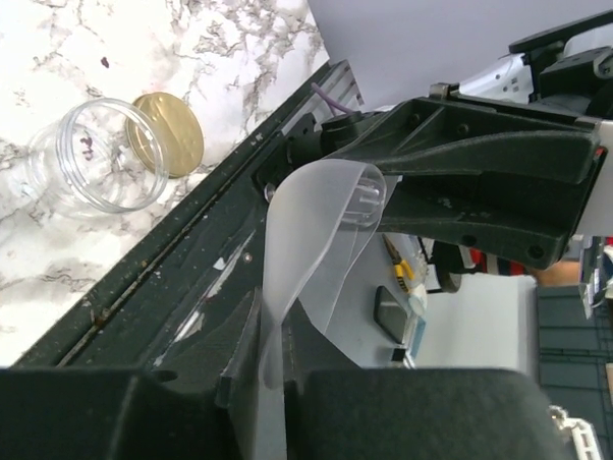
the gold lid seen at 166,134 fingertip range = 11.7 in.
